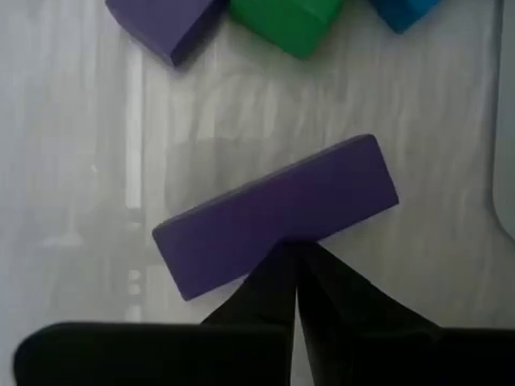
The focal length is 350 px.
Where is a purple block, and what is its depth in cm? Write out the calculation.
Position in the image: (321, 194)
Edges: (167, 265), (384, 165)
Apparent size = sqrt((384 - 167)^2 + (265 - 165)^2) = 239 px
True size ≈ 7.7 cm
Distance = focal length * true size / apparent size = 350 * 7.7 / 239 = 11.3 cm
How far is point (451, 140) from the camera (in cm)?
13.1
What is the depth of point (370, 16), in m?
0.125
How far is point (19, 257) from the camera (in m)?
0.119
